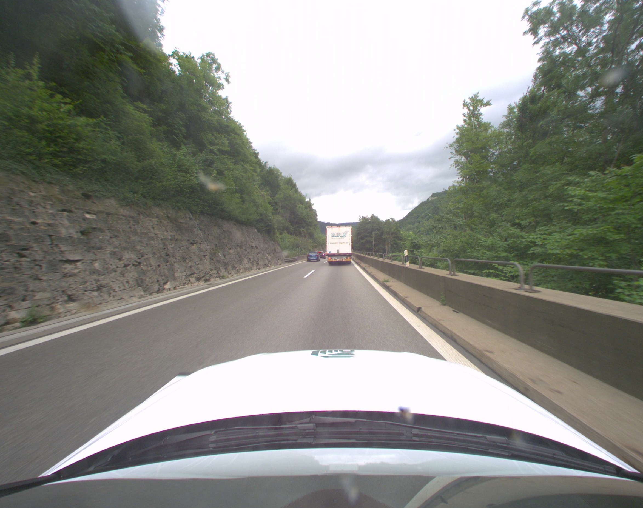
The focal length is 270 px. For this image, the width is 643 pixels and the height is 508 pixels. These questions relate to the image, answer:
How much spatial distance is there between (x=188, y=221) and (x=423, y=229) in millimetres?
20894

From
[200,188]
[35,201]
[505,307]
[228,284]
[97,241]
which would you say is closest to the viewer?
[505,307]

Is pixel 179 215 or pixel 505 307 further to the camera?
pixel 179 215

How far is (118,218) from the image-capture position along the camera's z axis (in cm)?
953

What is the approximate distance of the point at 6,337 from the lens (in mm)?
5177

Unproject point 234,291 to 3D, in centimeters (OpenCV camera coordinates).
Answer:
(-331, 141, 1032)

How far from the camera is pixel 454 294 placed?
5.85 metres

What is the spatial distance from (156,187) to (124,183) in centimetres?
192

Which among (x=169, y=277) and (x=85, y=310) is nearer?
(x=85, y=310)

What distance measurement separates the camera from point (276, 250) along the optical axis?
30684mm

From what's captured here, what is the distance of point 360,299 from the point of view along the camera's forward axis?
8.21 metres

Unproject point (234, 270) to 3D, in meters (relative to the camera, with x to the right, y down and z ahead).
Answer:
(-5.61, 1.01, 17.39)

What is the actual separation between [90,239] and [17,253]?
1.97m

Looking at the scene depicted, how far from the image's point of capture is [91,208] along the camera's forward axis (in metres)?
8.70

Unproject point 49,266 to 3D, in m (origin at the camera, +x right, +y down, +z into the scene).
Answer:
(-6.71, 0.30, 6.80)

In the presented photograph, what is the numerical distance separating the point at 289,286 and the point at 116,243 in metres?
6.16

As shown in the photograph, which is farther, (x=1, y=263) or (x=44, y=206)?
(x=44, y=206)

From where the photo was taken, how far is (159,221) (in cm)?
1173

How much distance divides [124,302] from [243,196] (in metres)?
18.6

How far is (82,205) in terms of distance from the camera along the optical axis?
838 centimetres

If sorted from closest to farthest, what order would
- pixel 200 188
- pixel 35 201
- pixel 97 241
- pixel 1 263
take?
pixel 1 263 < pixel 35 201 < pixel 97 241 < pixel 200 188

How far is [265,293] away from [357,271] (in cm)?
1065

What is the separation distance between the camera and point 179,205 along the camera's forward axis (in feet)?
44.7
